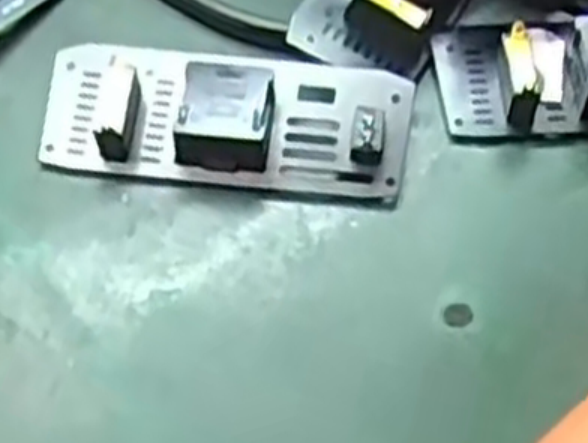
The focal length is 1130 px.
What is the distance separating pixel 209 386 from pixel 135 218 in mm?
77

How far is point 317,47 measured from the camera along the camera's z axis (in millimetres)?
458

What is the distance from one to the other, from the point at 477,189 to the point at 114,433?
0.537ft

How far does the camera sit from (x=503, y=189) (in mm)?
432

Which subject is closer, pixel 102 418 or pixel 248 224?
pixel 102 418

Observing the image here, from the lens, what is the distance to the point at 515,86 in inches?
17.19

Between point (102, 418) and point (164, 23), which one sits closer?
point (102, 418)

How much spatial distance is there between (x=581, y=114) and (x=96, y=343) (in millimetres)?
208

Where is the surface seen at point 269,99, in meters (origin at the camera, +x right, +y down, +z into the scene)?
(-0.010, -0.047, 0.435)

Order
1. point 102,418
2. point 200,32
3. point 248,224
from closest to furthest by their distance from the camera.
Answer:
point 102,418
point 248,224
point 200,32

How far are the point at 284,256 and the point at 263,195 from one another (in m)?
0.028

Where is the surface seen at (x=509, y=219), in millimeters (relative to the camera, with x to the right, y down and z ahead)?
(81, -1, 423)

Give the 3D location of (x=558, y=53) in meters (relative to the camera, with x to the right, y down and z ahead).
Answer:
(0.110, -0.070, 0.462)

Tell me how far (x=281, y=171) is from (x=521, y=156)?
0.314 feet

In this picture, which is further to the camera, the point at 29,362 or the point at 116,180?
the point at 116,180

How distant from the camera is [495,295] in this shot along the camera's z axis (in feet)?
1.336

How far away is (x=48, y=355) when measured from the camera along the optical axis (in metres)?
0.394

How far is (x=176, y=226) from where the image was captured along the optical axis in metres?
0.425

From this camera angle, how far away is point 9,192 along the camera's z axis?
1.420 feet

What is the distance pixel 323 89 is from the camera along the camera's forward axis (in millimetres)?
448

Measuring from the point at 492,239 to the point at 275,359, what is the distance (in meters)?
0.093

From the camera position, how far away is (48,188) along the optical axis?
436mm

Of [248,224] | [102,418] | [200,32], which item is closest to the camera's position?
[102,418]
